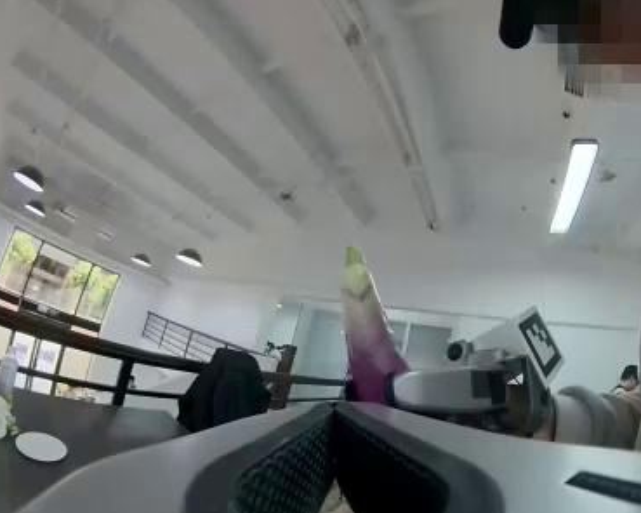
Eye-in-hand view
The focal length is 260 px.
Find the distance between the spot at pixel (x=143, y=425) and the camera. Use cm. Round it. Don't use digits.
=> eighty-nine centimetres
depth check: the spot at pixel (x=433, y=381) beyond the spot at pixel (x=145, y=219)? (yes/no)
=> no
What's the distance to the eggplant from the camera position? Use cm. Round it. Don't use digits.
=> seventeen centimetres
